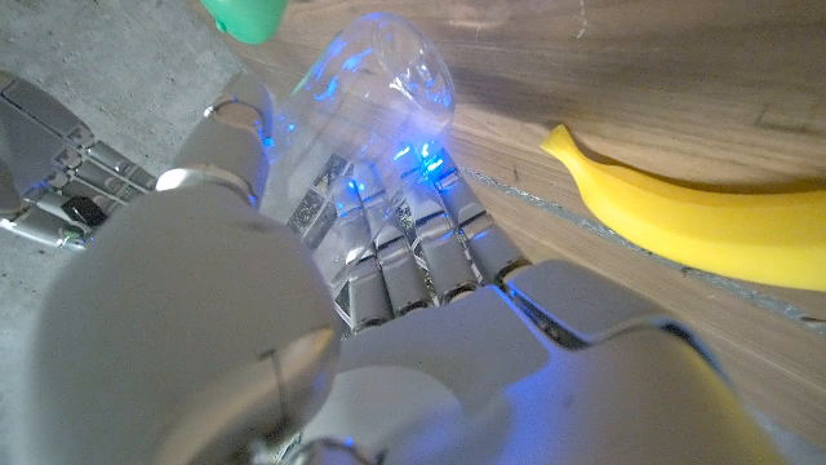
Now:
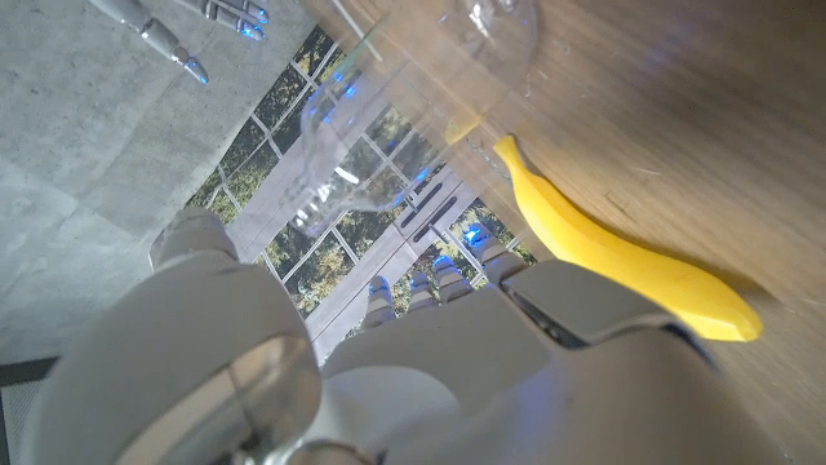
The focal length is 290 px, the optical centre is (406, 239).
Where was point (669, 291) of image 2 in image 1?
out of view
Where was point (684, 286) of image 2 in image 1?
out of view
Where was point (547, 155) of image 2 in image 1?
[624, 120]
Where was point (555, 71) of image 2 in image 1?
out of view
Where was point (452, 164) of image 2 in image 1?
hidden
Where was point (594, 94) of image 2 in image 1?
out of view
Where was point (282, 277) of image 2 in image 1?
hidden
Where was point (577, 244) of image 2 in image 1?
[724, 224]
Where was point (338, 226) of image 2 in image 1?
hidden
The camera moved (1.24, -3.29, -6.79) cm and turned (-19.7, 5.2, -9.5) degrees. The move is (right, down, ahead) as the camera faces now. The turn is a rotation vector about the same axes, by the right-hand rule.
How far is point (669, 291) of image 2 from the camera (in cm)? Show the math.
Match in image 1: out of view, so can't triangulate
Estimated depth ≈ 14.2 cm
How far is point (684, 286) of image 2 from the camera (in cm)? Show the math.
Match in image 1: out of view, so can't triangulate
Estimated depth ≈ 13.9 cm
